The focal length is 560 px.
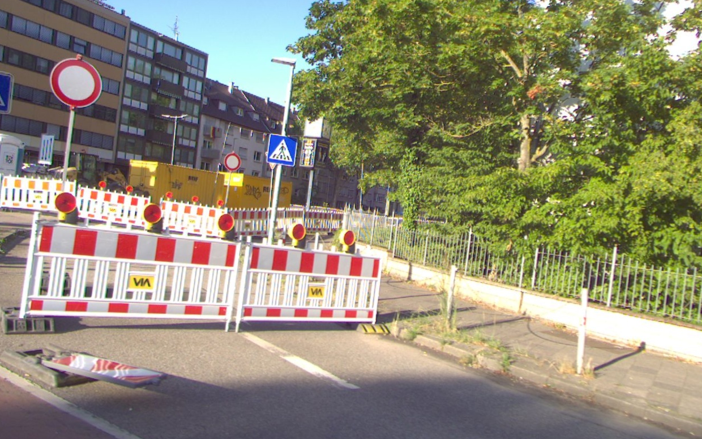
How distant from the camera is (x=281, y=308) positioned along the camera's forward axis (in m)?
8.64

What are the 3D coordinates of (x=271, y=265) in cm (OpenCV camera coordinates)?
(-97, 54, 685)

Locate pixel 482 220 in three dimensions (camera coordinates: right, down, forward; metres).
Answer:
(2.96, 0.02, 12.51)

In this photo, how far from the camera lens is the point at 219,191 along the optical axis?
38960 mm

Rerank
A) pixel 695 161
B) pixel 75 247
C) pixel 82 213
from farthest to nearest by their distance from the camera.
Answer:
pixel 82 213, pixel 695 161, pixel 75 247

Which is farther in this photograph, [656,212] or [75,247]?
[656,212]

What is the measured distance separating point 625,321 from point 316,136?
20711mm

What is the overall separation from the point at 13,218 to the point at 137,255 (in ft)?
40.6

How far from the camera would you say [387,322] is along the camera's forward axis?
8215 millimetres

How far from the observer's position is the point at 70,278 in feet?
28.0

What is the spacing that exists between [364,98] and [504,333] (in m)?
9.61

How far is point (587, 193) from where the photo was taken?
9.22m

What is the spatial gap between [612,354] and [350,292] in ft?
15.1

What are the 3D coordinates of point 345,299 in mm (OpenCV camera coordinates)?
(-94, 1320, 9512)

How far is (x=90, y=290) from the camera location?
7.84m

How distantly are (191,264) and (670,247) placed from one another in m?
7.19

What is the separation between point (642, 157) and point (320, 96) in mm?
9309

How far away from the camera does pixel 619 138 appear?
8722 mm

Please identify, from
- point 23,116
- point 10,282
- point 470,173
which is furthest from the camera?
point 23,116

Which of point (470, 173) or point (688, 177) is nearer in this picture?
point (688, 177)

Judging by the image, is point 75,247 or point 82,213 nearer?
point 75,247

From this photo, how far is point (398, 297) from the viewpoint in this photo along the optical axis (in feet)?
33.8

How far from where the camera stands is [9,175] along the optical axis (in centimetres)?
2039
